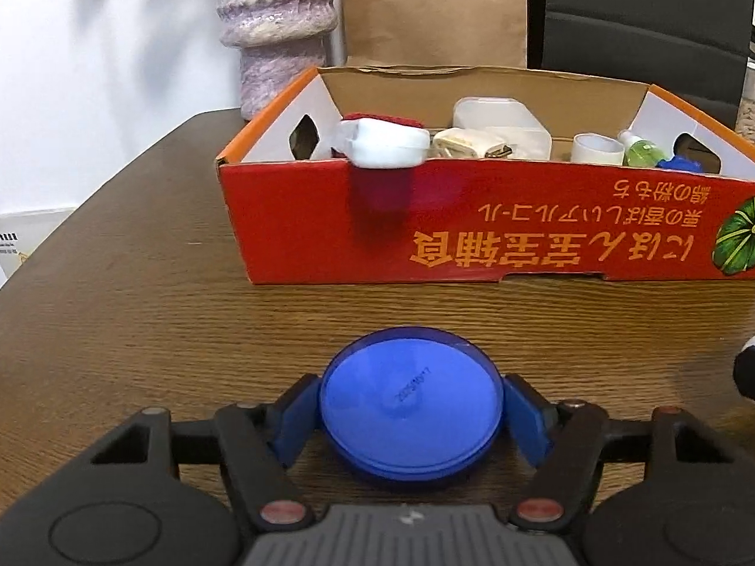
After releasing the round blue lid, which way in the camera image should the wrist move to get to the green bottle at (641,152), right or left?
Right
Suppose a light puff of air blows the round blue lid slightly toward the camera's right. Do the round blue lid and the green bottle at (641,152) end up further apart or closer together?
Closer together
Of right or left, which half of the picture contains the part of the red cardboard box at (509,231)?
Right
